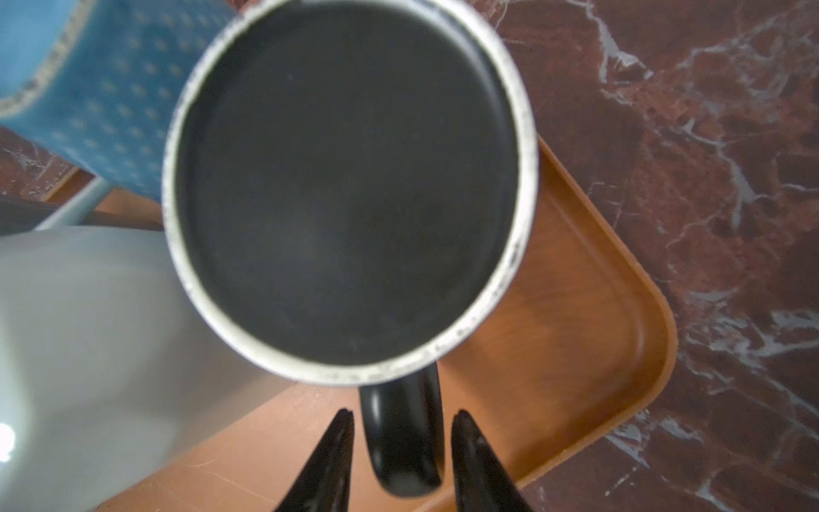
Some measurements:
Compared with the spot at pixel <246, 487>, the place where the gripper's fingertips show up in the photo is higher.
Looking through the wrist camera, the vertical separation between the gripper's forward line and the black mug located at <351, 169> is 75 millimeters up.
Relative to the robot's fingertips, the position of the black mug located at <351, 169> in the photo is higher.
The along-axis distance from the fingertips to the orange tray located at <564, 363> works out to 41 millimeters.
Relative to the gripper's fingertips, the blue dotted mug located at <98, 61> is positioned 65 millimeters left, 95 millimeters up and 14 millimeters forward.
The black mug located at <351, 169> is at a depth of 62 millimeters.
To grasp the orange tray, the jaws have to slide right.
